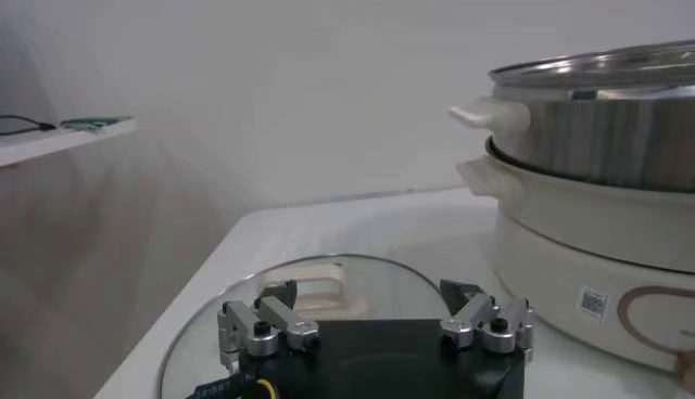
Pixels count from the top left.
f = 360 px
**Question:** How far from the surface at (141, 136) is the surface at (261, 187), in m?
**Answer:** About 0.238m, straight-line.

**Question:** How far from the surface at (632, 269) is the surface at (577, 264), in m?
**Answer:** About 0.034m, straight-line.

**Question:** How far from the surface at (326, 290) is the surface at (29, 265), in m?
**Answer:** About 0.797m, straight-line.

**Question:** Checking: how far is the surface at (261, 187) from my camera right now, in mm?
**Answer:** Close to 694mm.

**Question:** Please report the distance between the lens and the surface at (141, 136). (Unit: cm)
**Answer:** 66.1cm.

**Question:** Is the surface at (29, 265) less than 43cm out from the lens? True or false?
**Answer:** False

